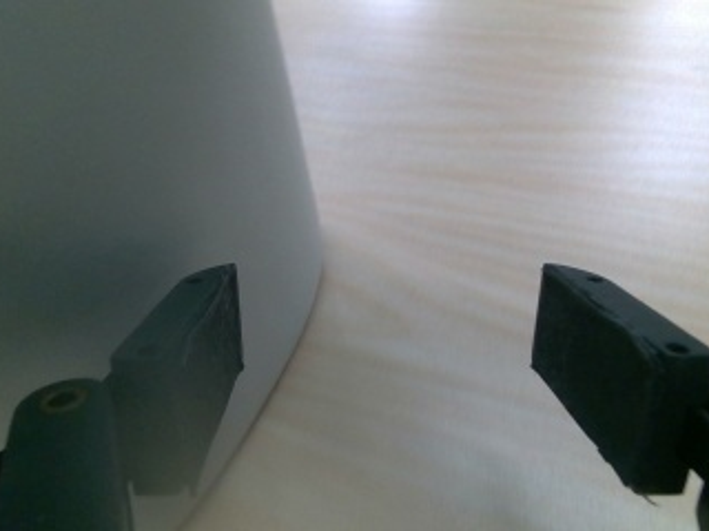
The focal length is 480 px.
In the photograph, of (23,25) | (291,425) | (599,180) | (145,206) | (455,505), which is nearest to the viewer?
(23,25)

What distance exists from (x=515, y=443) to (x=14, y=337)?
0.14 m

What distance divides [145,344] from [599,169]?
0.689ft

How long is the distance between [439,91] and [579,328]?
20.9 cm

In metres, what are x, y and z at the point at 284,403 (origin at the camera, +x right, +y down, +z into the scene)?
(-0.024, 0.048, 0.168)

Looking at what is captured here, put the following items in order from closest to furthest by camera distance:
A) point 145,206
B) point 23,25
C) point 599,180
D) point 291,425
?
point 23,25 → point 145,206 → point 291,425 → point 599,180

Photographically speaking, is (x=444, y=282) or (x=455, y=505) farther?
(x=444, y=282)

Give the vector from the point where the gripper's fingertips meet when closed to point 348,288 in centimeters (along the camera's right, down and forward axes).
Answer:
(-0.9, 0.3, 8.1)

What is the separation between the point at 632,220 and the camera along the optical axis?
0.643ft

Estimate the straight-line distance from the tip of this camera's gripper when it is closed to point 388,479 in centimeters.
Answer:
7.0

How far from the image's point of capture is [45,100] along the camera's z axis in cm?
6.8

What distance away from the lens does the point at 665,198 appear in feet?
0.66

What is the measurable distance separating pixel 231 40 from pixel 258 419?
0.12m

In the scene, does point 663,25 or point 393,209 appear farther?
point 663,25

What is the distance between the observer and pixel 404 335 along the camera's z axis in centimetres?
17.8

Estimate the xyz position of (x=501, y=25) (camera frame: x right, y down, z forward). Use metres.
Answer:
(0.092, -0.150, 0.301)

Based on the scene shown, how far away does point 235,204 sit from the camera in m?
0.11

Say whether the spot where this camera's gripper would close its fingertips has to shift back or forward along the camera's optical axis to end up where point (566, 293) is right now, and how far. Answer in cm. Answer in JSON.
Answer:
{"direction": "back", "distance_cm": 2.1}

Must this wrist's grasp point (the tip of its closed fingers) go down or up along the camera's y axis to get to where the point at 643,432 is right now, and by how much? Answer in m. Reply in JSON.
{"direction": "down", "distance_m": 0.018}

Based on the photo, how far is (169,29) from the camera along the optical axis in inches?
3.15

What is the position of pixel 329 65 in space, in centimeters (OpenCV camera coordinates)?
(-1.6, -12.4, 29.6)

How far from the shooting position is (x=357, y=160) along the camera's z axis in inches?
9.44

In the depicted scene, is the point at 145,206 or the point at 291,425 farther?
the point at 291,425

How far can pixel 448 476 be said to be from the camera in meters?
0.15

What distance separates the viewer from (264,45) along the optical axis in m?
0.11

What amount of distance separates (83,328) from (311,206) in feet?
0.35

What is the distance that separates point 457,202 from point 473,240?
2.3cm
